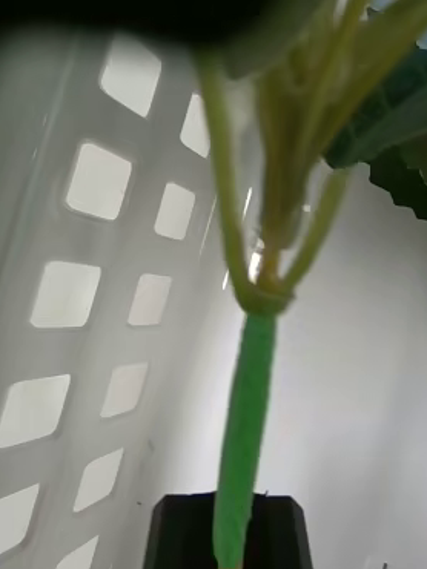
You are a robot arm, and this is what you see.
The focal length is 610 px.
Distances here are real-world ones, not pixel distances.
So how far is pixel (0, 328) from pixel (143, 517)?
roughly 10.2 centimeters
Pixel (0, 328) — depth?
roughly 11.7 centimeters
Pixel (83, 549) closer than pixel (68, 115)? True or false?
false
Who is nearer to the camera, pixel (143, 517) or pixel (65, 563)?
pixel (65, 563)
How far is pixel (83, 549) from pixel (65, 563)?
roughly 0.8 centimeters
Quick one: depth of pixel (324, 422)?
roughly 18.0 centimeters
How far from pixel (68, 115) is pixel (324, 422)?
roughly 11.4 centimeters
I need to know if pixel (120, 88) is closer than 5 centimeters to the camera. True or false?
false
